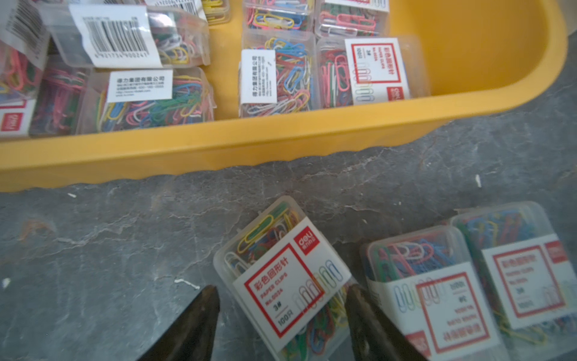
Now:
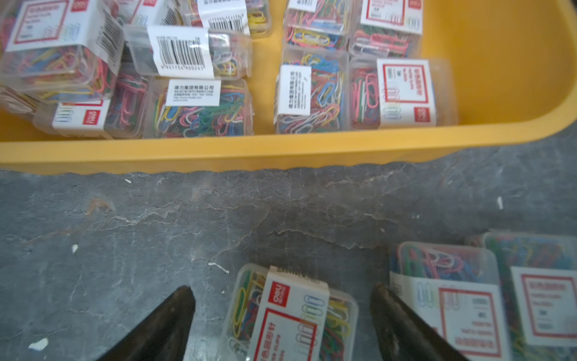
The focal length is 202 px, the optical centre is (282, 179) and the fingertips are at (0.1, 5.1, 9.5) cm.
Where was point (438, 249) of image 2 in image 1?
[407, 240]
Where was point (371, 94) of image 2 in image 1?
[341, 77]
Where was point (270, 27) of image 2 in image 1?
[228, 11]
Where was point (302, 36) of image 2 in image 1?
[264, 19]
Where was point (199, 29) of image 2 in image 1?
[136, 7]
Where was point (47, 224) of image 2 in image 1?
out of view
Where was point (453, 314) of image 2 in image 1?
[436, 308]
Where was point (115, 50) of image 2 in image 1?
[36, 40]
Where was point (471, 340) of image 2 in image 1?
[458, 330]
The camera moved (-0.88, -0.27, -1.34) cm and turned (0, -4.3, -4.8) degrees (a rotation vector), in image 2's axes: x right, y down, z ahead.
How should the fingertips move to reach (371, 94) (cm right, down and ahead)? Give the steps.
Same point in image 1: (341, 77)
Lens distortion: small
Corrected for the turn = (341, 77) rotated by (0, 4.3, 4.8) degrees = (367, 80)
Disparity in y = 80 − 94 = -14 px
Pixels from centre = 80 − 179 = -99 px
Depth = (focal length × move down − pixels from centre × move ahead) / disparity = (202 × (-0.27) − (-99) × (-1.34)) / (-14) = (-54.54 − 132.66) / (-14) = -187.2 / (-14) = 13.4 cm
Right of the camera ≈ 5.9 cm
Down from the camera ≈ -5.3 cm
Offset = (right, down, depth) − fingertips = (5.9, -5.3, 13.4) − (0.1, 5.1, 9.5) = (5.8, -10.4, 3.9) cm
Between the fingers? no
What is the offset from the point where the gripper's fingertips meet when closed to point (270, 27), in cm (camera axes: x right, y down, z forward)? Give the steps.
Same point in image 1: (228, 11)
Lens distortion: small
Corrected for the turn = (228, 11) rotated by (0, 4.3, 4.8) degrees = (258, 10)
Disparity in y = 10 − 27 = -17 px
Pixels from centre = 10 − 179 = -169 px
Depth = (focal length × move down − pixels from centre × move ahead) / disparity = (202 × (-0.27) − (-169) × (-1.34)) / (-17) = (-54.54 − 226.46) / (-17) = -281 / (-17) = 16.5 cm
Right of the camera ≈ -1.0 cm
Down from the camera ≈ -11.6 cm
Offset = (right, down, depth) − fingertips = (-1.0, -11.6, 16.5) − (0.1, 5.1, 9.5) = (-1.1, -16.7, 7.0) cm
Between the fingers? no
